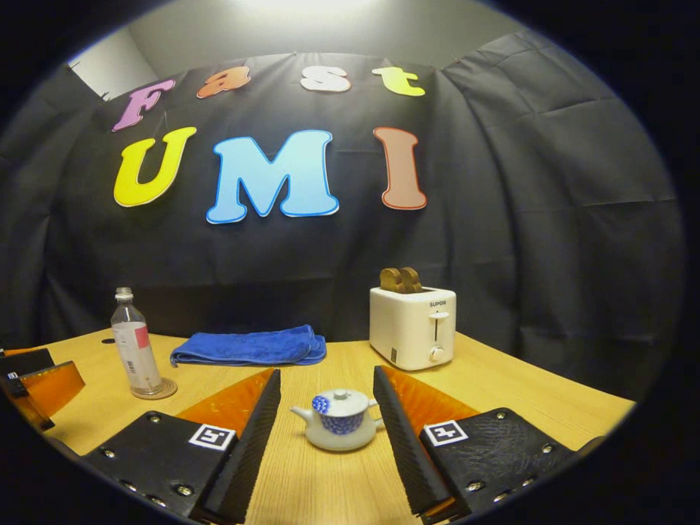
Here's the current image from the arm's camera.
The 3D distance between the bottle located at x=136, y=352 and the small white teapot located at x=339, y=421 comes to 0.318 metres.
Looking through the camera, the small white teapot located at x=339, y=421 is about 0.191 metres away.
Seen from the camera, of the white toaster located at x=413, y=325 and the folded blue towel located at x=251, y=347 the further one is the folded blue towel.
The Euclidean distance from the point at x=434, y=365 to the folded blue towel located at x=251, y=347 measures 0.390 metres.
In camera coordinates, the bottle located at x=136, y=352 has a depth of 0.234 metres.
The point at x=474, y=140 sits 0.650 metres from the camera.
